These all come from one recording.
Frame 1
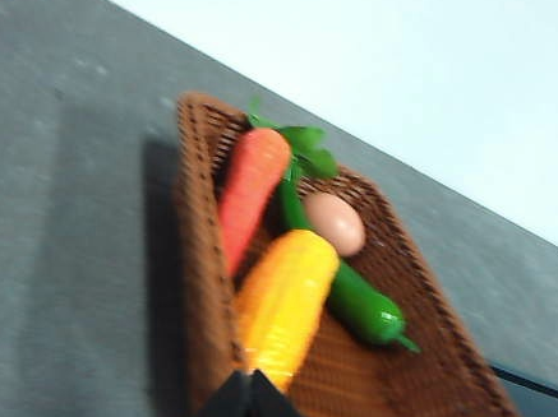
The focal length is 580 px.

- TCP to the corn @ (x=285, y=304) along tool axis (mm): 157
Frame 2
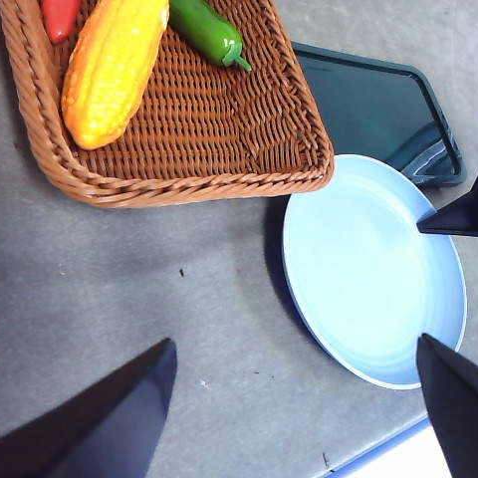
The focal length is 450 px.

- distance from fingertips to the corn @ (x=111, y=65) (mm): 227
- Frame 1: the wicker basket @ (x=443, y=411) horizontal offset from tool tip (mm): right by 112
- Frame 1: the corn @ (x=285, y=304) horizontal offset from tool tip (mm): right by 18
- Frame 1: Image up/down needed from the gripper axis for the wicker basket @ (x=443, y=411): down
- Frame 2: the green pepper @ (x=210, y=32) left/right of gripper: left
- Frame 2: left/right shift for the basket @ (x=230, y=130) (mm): left by 55
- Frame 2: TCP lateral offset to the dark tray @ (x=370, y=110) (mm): right by 78
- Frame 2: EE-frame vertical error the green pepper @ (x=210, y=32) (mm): up by 98
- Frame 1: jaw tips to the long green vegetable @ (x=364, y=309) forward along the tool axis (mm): 229
